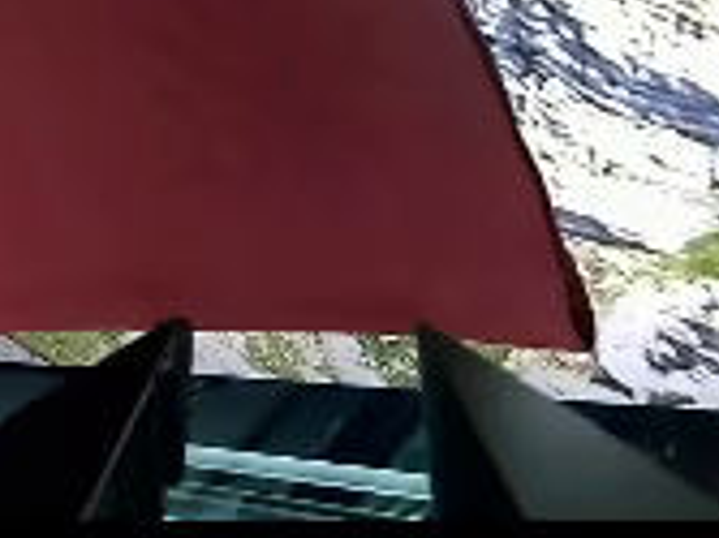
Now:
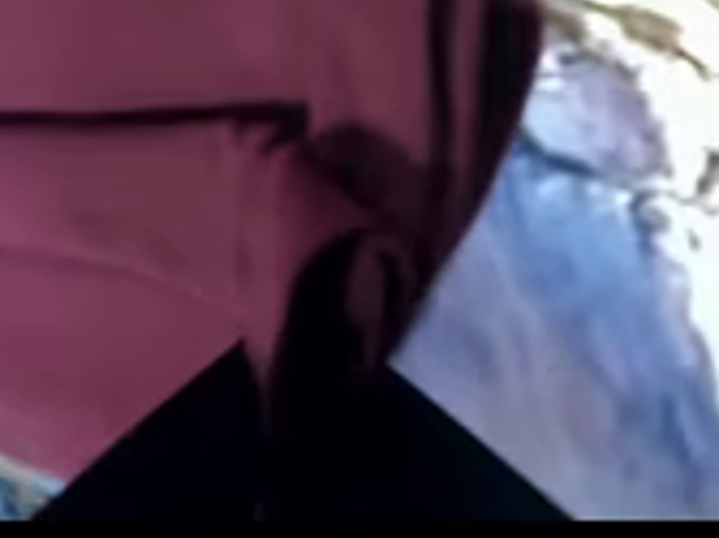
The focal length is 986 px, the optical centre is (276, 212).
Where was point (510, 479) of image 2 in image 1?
on the gripper
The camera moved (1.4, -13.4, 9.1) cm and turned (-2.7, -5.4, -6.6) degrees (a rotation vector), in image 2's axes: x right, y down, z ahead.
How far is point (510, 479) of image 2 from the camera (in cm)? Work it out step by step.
In image 1: it moves with the camera, so can't triangulate
Depth ≈ 13.0 cm
